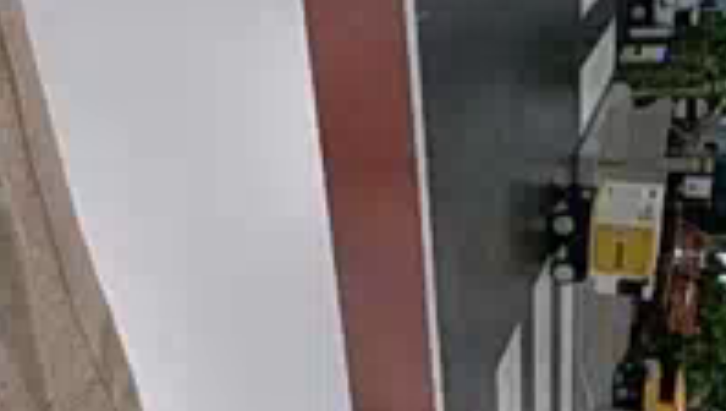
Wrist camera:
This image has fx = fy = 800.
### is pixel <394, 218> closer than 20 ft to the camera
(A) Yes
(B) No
(A) Yes

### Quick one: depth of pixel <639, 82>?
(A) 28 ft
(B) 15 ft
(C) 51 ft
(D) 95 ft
(A) 28 ft

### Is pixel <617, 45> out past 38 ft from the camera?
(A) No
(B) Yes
(A) No

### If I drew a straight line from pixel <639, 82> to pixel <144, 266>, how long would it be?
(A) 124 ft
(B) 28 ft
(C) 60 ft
(B) 28 ft

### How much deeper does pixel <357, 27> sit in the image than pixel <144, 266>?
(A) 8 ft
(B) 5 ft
(A) 8 ft

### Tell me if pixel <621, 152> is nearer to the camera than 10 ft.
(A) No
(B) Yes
(A) No

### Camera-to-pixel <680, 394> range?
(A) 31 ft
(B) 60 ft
(A) 31 ft

